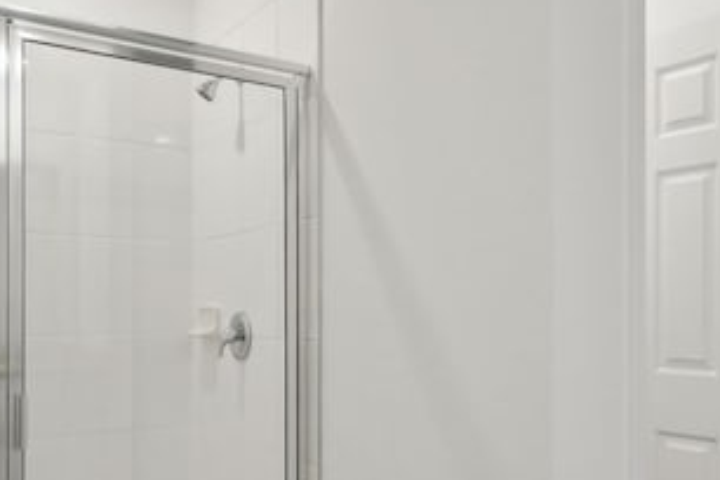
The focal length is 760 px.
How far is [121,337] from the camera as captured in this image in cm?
189

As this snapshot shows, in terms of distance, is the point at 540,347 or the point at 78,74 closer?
the point at 540,347

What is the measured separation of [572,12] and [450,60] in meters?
0.30

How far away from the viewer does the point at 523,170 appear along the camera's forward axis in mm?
1488

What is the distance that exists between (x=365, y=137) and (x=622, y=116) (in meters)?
0.67

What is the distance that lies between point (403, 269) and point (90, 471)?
0.92 metres

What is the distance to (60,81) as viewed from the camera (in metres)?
1.84

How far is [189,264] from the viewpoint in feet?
6.56

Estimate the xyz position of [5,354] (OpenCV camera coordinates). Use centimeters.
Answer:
(-80, 26, 169)

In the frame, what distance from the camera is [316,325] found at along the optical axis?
209 cm

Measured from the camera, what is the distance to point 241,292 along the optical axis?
2.06 metres

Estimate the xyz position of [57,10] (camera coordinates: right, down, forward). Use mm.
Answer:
(-1059, -791, 2742)

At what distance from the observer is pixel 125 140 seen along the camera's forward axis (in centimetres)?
193

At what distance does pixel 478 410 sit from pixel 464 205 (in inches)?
17.1

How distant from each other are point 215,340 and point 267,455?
35cm

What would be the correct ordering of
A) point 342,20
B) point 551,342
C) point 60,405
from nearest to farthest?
point 551,342 < point 60,405 < point 342,20

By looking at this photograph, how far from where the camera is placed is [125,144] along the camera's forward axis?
1.93 meters

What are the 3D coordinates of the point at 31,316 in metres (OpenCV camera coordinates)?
(-0.76, 0.18, 1.75)

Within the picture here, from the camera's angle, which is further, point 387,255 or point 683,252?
point 683,252

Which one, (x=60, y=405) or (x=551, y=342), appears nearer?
(x=551, y=342)

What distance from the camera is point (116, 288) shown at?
1.89 meters

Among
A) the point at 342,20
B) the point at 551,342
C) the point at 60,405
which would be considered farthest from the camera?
the point at 342,20

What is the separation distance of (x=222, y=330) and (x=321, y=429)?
1.26 ft
